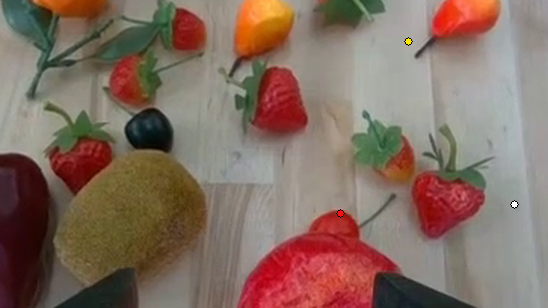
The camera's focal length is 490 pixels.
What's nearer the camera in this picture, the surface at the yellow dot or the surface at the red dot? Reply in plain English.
Of the surface at the yellow dot and the surface at the red dot, the camera is closer to the surface at the red dot.
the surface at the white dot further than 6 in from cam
yes
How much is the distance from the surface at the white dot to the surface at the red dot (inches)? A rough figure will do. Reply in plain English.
Measured in 3D, the distance from the surface at the white dot to the surface at the red dot is 4 in.
